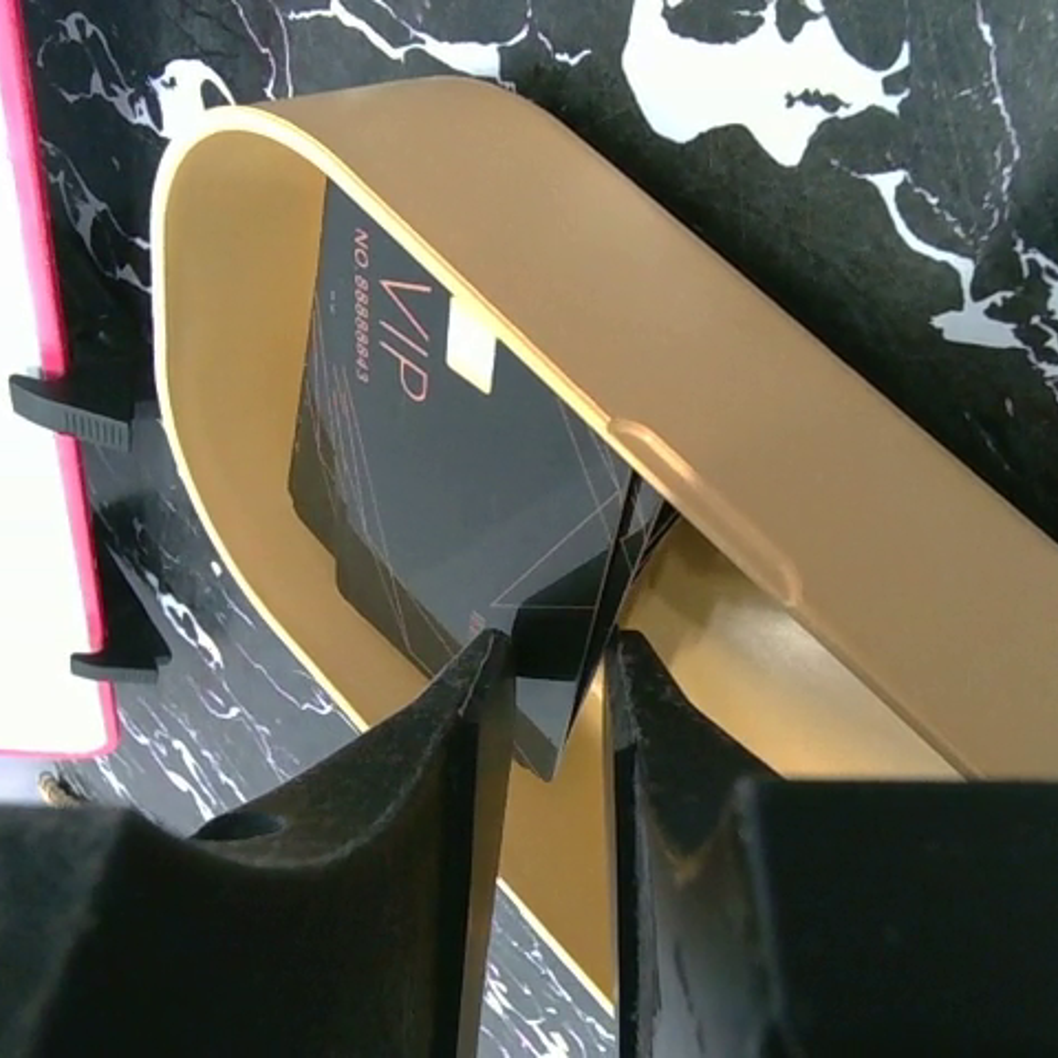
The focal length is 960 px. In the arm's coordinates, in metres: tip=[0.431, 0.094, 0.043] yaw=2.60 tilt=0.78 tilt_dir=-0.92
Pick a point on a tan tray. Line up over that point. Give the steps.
Tan tray: pixel (858, 585)
Going straight down, the gripper lands at: (553, 651)
Error right in the image ≈ 0.050 m
Error up in the image ≈ 0.044 m
Image right, in the arm's axes = (cos(yaw), sin(yaw)) = (cos(2.60), sin(2.60)) = (-0.857, 0.516)
Image up, in the arm's axes = (-sin(yaw), cos(yaw)) = (-0.516, -0.857)
Move = error right × image right + error up × image up = 0.050 × (-0.857, 0.516) + 0.044 × (-0.516, -0.857) = (-0.066, -0.012) m
Target = tip + move = (0.431, 0.094) + (-0.066, -0.012) = (0.365, 0.082) m
Length of the move = √((-0.066)² + (-0.012)²) = 0.067 m
Lined up already (within 0.02 m)? 0.067 ≥ 0.02, so no
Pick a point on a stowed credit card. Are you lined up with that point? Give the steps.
Stowed credit card: pixel (481, 512)
Going straight down, the gripper lands at: (553, 651)
Error right in the image ≈ -0.014 m
Error up in the image ≈ 0.020 m
Image right, in the arm's axes = (cos(yaw), sin(yaw)) = (cos(2.60), sin(2.60)) = (-0.857, 0.516)
Image up, in the arm's axes = (-sin(yaw), cos(yaw)) = (-0.516, -0.857)
Move = error right × image right + error up × image up = -0.014 × (-0.857, 0.516) + 0.020 × (-0.516, -0.857) = (0.002, -0.024) m
Target = tip + move = (0.431, 0.094) + (0.002, -0.024) = (0.433, 0.070) m
Length of the move = √(0.002² + (-0.024)²) = 0.024 m
Lined up (within 0.02 m)? 0.024 ≥ 0.02, so no
